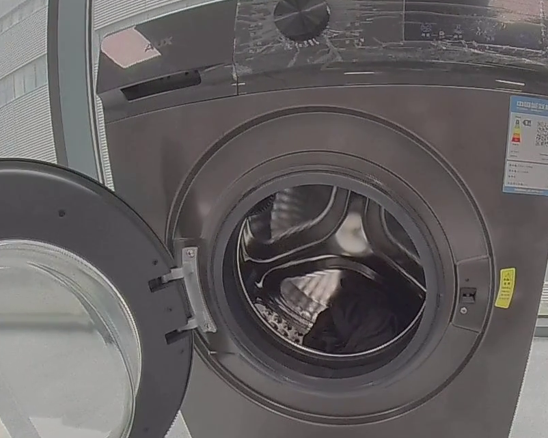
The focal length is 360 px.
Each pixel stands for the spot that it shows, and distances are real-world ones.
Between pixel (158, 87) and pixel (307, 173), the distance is 9 in.
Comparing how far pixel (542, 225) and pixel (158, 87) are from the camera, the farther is pixel (158, 87).
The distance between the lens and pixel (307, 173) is 17 in.
